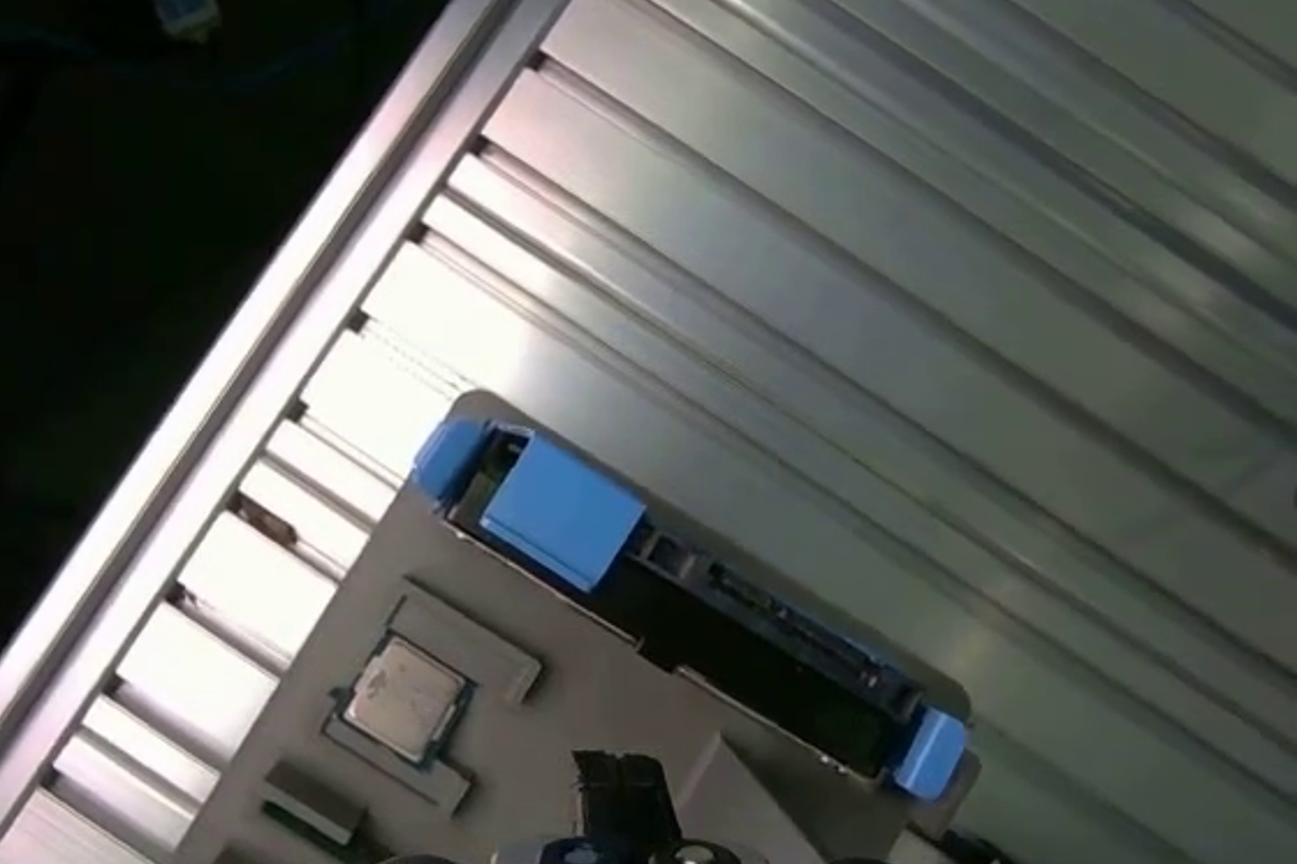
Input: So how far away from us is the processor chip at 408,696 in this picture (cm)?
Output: About 31.5 cm from the camera.
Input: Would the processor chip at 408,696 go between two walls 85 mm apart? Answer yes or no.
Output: Yes
